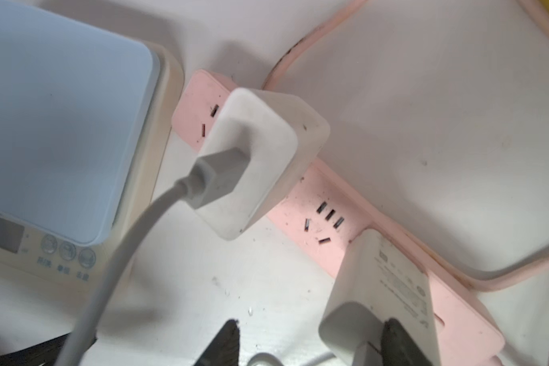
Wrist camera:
the white adapter at x=381, y=289 fingertip range: 1.2 inches
the power strip at x=324, y=213 distance from fingertips: 2.5 inches
the white charger block at x=268, y=124 lateral displacement from the gripper axis: left by 0.6 inches
jaw tip to the scale at x=35, y=223 distance: 7.1 inches
fingers to the white charger block at x=268, y=124 forward along the tool axis: 1.3 inches
